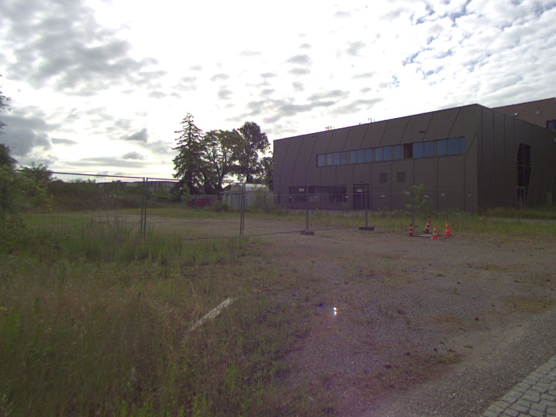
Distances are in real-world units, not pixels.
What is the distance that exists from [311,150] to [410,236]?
3999cm

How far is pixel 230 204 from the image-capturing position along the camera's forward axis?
4454cm

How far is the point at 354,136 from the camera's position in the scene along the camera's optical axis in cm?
4836

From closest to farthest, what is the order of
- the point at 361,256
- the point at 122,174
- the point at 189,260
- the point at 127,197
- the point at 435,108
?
the point at 189,260
the point at 361,256
the point at 122,174
the point at 435,108
the point at 127,197

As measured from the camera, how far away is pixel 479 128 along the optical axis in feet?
123

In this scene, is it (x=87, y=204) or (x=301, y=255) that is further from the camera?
(x=87, y=204)

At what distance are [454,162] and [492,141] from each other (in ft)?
13.9

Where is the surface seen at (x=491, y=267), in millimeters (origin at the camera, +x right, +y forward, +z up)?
(4729, 8995, -1239)

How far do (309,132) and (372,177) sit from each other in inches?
470

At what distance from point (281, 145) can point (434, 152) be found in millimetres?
23789

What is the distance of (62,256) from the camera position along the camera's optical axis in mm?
7557

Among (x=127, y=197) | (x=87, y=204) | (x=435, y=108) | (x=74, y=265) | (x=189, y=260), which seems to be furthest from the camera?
(x=127, y=197)

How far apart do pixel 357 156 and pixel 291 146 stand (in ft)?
38.5

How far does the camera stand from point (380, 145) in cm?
4580

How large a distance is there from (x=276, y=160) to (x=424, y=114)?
23534 mm

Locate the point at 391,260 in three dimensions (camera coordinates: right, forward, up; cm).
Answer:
(242, 868, -107)

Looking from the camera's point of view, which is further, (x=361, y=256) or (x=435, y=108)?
(x=435, y=108)

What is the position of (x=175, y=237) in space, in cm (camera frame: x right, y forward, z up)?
(-319, 1263, -86)

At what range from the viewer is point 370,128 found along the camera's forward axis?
46.7 m

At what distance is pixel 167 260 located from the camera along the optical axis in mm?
8383

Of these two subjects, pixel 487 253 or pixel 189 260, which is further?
pixel 487 253

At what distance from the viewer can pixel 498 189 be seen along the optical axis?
4009 centimetres

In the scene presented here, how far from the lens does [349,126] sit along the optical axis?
48939 mm
